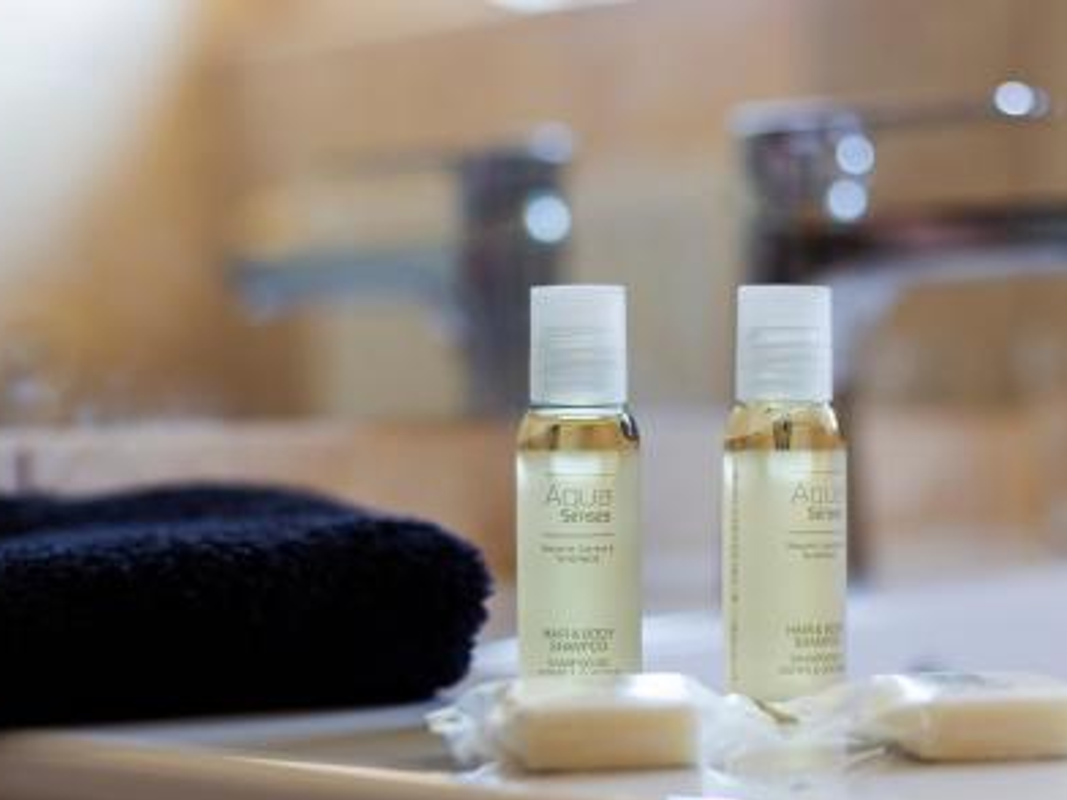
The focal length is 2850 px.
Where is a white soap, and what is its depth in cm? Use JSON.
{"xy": [981, 717], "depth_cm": 54.0}
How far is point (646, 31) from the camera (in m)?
1.320
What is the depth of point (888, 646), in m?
0.996
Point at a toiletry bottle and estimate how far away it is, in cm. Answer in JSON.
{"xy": [782, 499], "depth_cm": 58.1}
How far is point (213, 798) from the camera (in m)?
0.541
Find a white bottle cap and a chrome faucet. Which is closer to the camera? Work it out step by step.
White bottle cap: pixel (578, 346), depth ≈ 58.8 cm
Chrome faucet: pixel (918, 240), depth ≈ 105.9 cm
Comparison: 58.8 < 105.9
Closer to the camera: white bottle cap
